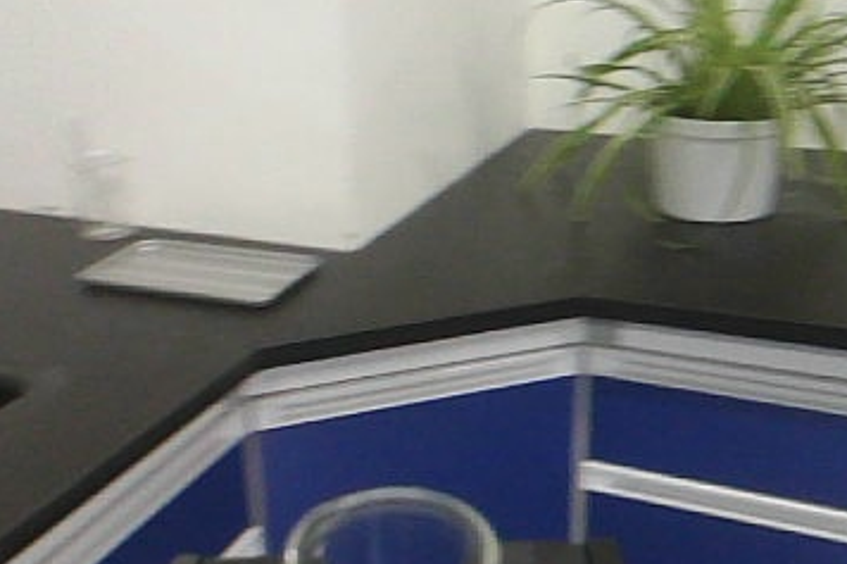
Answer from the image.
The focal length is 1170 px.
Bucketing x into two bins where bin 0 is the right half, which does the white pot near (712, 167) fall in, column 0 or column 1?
column 0
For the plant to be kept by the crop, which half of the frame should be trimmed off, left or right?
left
